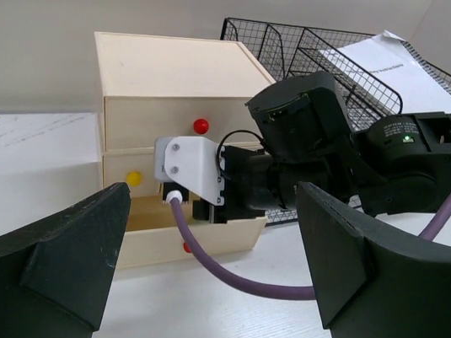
Looking down the gripper's axis, the fingertips are behind the yellow cap by 15.9 centimeters.
The sideways correction needed to align the end effector with the yellow cap is 10.8 centimeters left.
With respect to the gripper tips, the lateral displacement of the red knob at (201,126) is 2.0 centimeters left.
The fingertips would come level with the red knob at (201,126) after a forward move of 19.5 centimeters.
